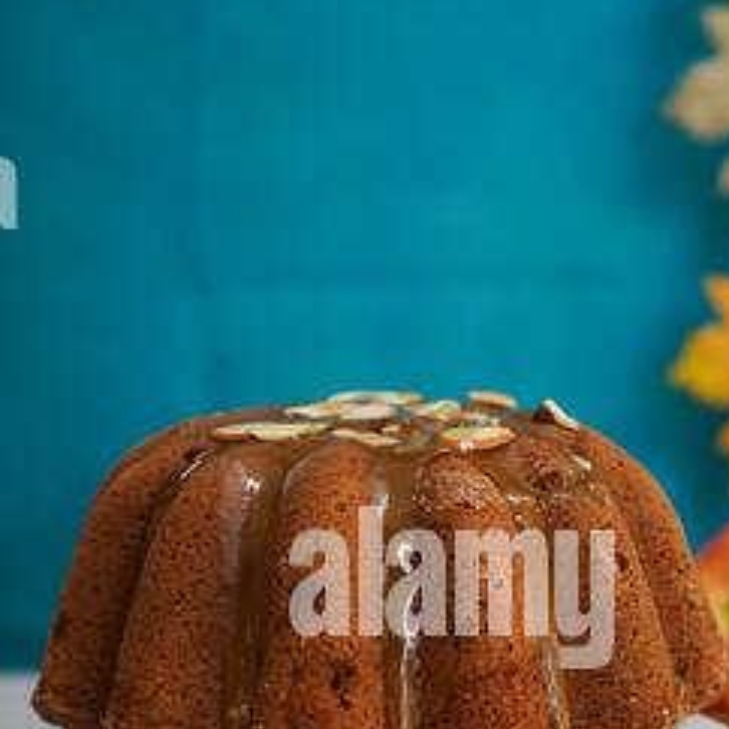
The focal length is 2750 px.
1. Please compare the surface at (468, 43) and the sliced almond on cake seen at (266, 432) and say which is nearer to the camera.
The sliced almond on cake seen at (266, 432).
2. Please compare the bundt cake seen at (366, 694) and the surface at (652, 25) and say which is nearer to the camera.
The bundt cake seen at (366, 694).
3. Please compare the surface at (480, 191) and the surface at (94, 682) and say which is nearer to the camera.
The surface at (94, 682).
